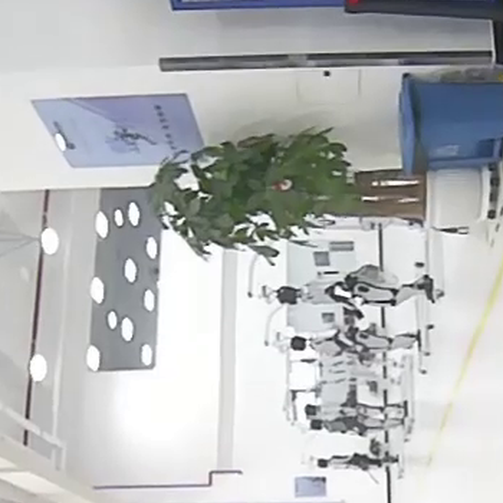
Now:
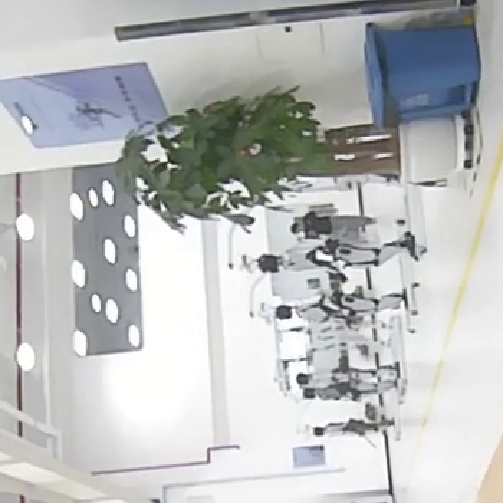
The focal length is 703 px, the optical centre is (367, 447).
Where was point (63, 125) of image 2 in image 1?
[99, 147]
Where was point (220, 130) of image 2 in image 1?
[253, 164]
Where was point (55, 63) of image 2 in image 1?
[97, 87]
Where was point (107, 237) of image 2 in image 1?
[128, 257]
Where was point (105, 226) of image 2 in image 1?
[128, 246]
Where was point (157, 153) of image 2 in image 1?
[189, 181]
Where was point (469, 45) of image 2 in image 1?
[501, 101]
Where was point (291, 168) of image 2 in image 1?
[318, 206]
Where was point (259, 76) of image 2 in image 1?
[295, 116]
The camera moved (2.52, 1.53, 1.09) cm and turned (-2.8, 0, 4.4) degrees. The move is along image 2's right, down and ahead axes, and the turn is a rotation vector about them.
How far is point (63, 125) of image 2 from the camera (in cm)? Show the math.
Match in image 1: (99, 147)
Lens distortion: too large to triangulate
Estimated depth ≈ 355.3 cm
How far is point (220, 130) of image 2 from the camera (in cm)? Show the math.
Match in image 1: (253, 164)
Lens distortion: too large to triangulate
Estimated depth ≈ 322.7 cm
